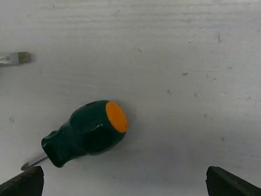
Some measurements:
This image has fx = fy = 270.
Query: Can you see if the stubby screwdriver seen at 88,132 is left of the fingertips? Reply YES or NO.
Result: YES
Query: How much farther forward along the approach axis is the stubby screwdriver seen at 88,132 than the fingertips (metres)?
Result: 0.031
